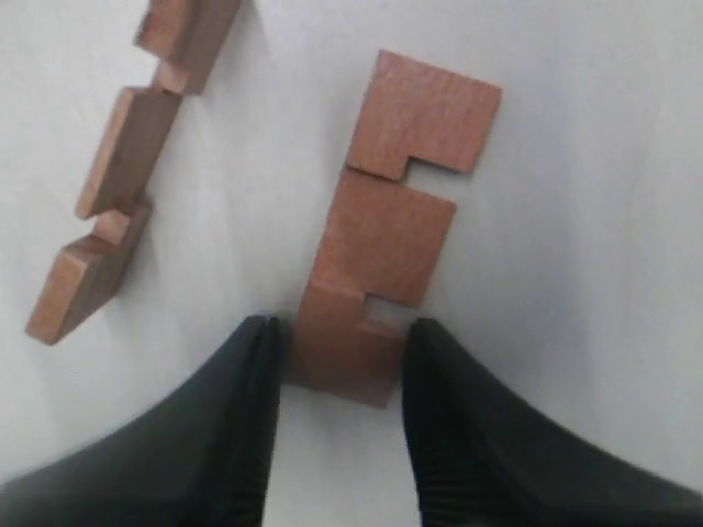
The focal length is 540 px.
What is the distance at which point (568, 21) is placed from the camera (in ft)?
0.345

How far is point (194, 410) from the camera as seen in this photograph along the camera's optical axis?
3.03 inches

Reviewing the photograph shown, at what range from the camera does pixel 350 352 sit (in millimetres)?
118

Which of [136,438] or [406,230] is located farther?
[406,230]

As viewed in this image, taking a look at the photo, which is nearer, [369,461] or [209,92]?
[209,92]

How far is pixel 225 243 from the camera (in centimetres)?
12.0

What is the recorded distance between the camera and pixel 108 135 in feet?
0.298

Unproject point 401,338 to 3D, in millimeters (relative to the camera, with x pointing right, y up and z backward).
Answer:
(11, -22, -118)

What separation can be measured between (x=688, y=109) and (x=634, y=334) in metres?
0.048

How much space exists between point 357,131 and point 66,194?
0.066 m

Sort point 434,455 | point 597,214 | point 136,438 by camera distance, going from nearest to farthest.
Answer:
point 136,438
point 434,455
point 597,214

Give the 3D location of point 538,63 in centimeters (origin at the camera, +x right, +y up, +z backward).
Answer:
(3.7, 3.5, -10.7)

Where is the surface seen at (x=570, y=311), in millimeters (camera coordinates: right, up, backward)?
(49, -16, -120)

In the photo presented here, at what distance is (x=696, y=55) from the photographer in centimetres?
10.5

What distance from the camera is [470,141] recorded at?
0.105 meters

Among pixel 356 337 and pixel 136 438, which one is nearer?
pixel 136 438

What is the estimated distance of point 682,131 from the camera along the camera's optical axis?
10.9 cm

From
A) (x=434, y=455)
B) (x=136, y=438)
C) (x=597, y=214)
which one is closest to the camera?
(x=136, y=438)

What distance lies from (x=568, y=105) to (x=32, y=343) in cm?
13.1

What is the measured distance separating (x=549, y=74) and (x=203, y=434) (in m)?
0.090

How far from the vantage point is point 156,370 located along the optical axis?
0.129m

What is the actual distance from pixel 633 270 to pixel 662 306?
1.1 centimetres
